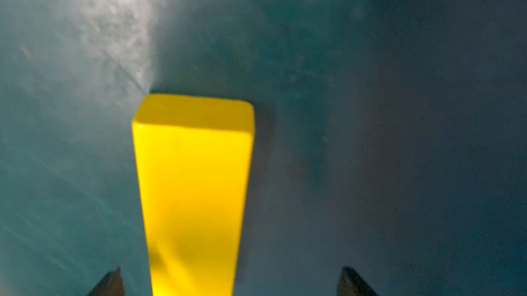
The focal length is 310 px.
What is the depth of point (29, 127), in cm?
9.4
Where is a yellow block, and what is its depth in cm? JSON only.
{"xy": [192, 134], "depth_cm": 7.3}
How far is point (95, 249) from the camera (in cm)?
12.4
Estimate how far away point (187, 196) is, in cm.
8.4
